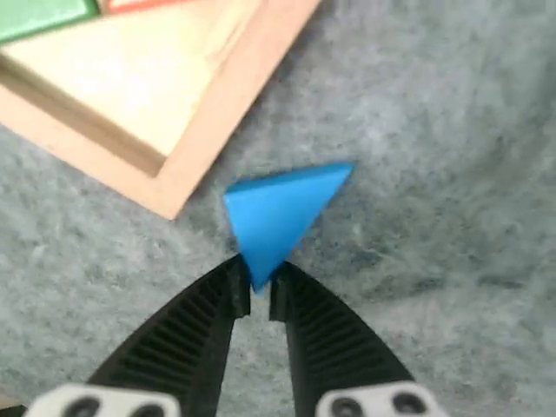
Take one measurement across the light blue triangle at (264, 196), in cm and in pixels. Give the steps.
Real span: about 2.3 cm
Edge pixels: (241, 179), (306, 228)
Apparent span = sqrt((306 - 241)^2 + (228 - 179)^2) = 81 px
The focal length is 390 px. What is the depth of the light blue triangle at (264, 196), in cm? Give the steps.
Depth = focal length * real span / apparent span = 390 * 2.3 / 81 = 11.1 cm
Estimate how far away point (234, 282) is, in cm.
11.0
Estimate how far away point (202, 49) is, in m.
0.091
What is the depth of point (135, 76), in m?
0.095
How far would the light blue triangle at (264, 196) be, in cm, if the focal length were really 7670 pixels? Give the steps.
Depth = focal length * real span / apparent span = 7670 * 2.3 / 81 = 217.8 cm
